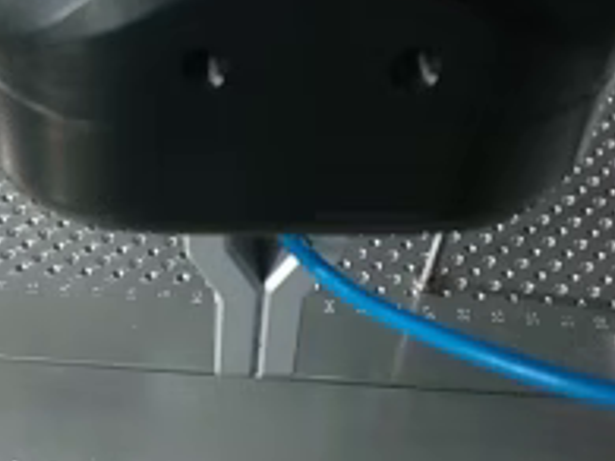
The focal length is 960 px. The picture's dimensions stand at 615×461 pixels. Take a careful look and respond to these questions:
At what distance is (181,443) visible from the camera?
1.634 feet

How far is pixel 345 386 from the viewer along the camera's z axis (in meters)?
0.538

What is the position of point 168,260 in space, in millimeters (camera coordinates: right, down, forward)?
(-86, 18, 590)

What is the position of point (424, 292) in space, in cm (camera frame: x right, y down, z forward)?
(7.0, 3.8, 59.5)

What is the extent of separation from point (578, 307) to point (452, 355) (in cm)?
9.0

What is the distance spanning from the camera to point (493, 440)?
0.524 m

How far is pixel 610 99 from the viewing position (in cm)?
75.3

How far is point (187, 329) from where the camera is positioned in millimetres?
553

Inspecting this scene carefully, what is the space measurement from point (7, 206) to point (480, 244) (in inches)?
12.02

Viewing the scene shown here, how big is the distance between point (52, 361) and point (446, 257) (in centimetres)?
25.4

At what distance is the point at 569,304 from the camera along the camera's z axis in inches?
23.68

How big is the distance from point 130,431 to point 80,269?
12.2 cm

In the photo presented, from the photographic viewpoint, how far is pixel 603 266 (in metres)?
0.628

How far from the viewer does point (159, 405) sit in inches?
20.18

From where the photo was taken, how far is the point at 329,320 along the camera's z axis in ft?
1.873

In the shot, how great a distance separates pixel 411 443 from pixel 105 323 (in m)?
0.186

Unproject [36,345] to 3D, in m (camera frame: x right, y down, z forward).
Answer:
(-0.154, 0.065, 0.531)
